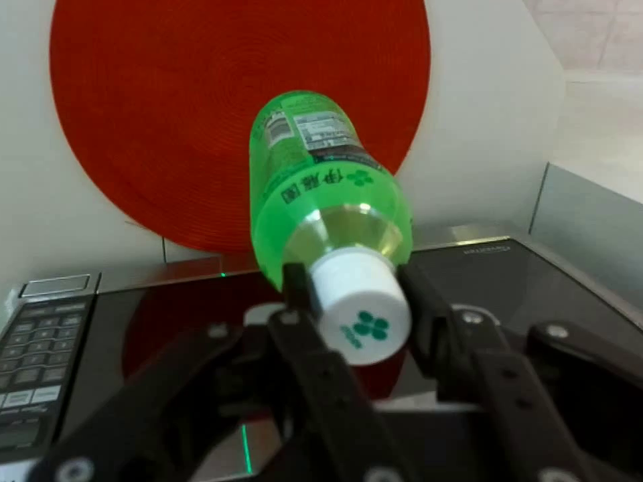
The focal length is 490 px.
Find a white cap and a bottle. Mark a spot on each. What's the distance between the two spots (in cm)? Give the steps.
White cap: pixel (366, 322), depth ≈ 15.2 cm
Bottle: pixel (331, 218), depth ≈ 18.0 cm
Difference in the image plane ≈ 3.4 cm
Depth difference = 18.0 - 15.2 = 2.8 cm
Straight-line distance = √(difference in the image plane² + depth difference²) = √(3.4² + 2.8²) = 4.4 cm
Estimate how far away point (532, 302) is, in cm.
43.3
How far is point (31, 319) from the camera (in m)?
0.452
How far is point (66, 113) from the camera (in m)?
0.469
